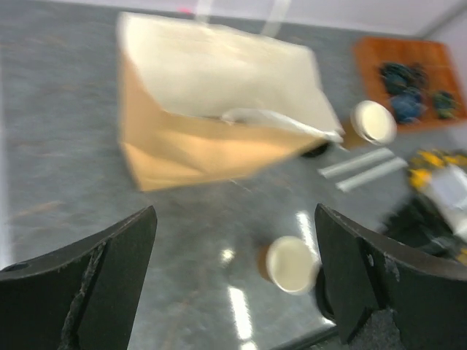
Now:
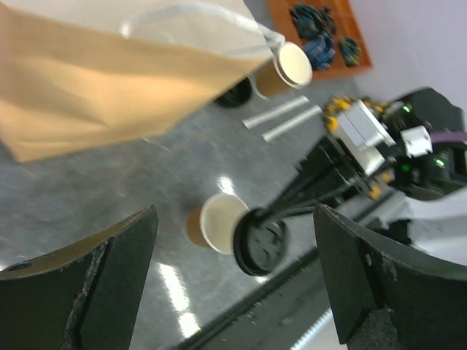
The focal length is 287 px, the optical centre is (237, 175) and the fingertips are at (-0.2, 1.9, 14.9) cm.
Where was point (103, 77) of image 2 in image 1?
[207, 142]
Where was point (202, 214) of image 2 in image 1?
[270, 251]
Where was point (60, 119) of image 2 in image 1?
[174, 166]
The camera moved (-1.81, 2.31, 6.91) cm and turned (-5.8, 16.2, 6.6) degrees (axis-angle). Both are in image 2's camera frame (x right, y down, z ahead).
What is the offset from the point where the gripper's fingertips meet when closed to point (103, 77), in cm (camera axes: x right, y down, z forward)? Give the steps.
In image 1: (207, 142)
Lens distortion: small
With the camera's turn undone = (207, 142) rotated by (5.8, -16.2, -6.6) degrees = (113, 117)
Shift in y = 117 - 77 = 40 px
Pixels from centre = 117 - 175 = -58 px
Depth = (focal length × move down - pixels from centre × move ahead) / shift = (287 × 2.31 - (-58) × 6.91) / 40 = (662.97 - (-400.78)) / 40 = 1063.75 / 40 = 26.6 cm
Right of the camera ≈ -12.5 cm
Down from the camera ≈ -9.2 cm
From the fingertips = (right, down, depth) - fingertips = (-12.5, -9.2, 26.6) - (-0.2, 1.9, 14.9) = (-12.3, -11.1, 11.7) cm
Between the fingers? no
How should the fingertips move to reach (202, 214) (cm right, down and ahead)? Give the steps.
In image 1: (270, 251)
Lens distortion: small
With the camera's turn undone = (270, 251) rotated by (5.8, -16.2, -6.6) degrees = (195, 221)
Shift in x = 195 - 202 = -7 px, too small to triangulate
Depth by eye ≈ 40.0 cm
Right of the camera = (x - centre x) × depth / focal length = (202 - 237) × 40.0 / 287 = -4.9 cm
Down from the camera = (y - centre y) × depth / focal length = (214 - 175) × 40.0 / 287 = 5.4 cm
From the fingertips = (right, down, depth) - fingertips = (-4.9, 5.4, 40.0) - (-0.2, 1.9, 14.9) = (-4.7, 3.5, 25.1) cm
Between the fingers? no
